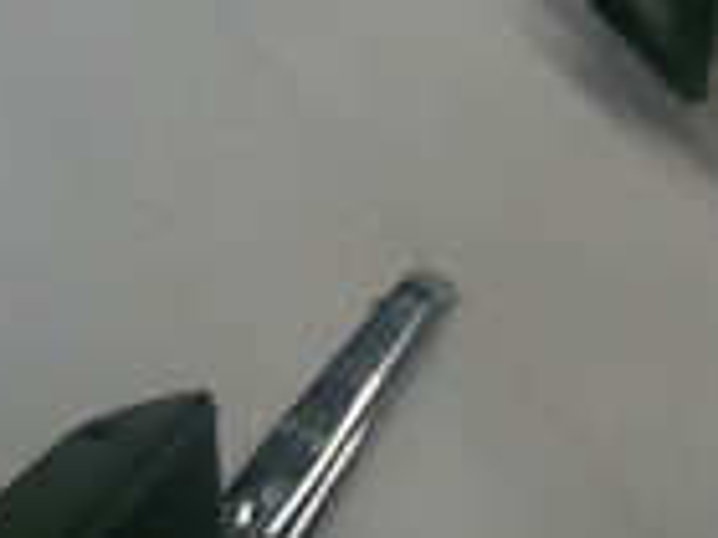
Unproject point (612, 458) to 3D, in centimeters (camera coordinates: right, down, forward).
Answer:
(3.8, 2.8, 16.1)

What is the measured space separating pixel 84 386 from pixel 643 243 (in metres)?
0.094

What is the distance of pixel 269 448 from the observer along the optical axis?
167 mm

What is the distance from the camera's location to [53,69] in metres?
0.224

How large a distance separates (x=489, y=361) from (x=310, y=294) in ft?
0.108

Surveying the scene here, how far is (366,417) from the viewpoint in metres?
0.172

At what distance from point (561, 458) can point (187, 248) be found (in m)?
0.075

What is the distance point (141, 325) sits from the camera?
195 millimetres

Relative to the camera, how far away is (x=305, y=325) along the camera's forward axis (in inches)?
7.32

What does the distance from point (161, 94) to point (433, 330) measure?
0.232 ft

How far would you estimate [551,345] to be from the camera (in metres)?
0.172

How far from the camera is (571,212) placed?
0.593 feet

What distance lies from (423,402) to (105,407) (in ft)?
0.173

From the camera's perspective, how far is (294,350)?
18.5 cm

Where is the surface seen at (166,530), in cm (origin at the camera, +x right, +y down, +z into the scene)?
(-1.4, 2.0, 8.7)

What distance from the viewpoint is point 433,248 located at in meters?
0.185

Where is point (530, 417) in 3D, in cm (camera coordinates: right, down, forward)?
(2.6, 2.3, 16.8)
